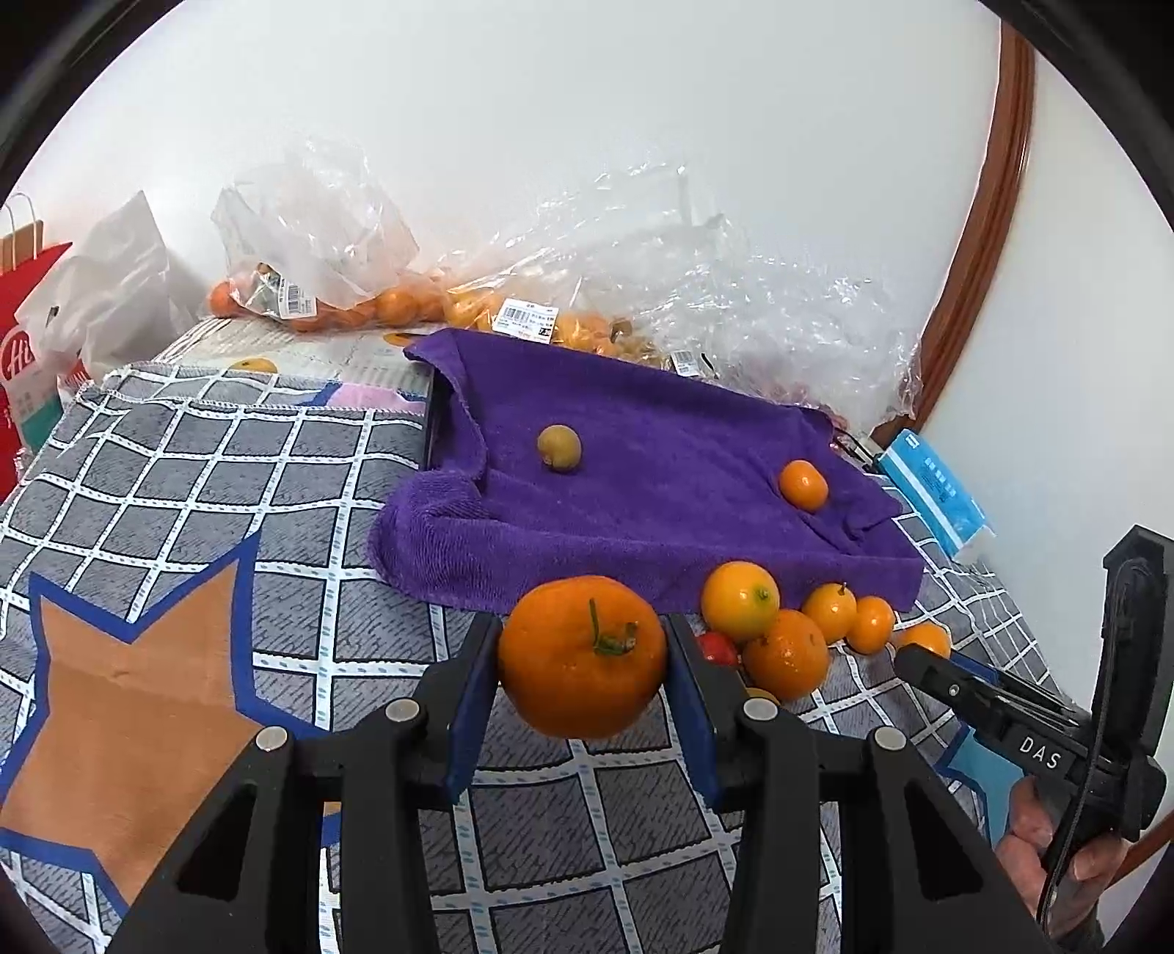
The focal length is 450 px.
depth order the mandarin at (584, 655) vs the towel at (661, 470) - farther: towel
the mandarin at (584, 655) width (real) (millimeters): 39
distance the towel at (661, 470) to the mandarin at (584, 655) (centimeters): 21.2
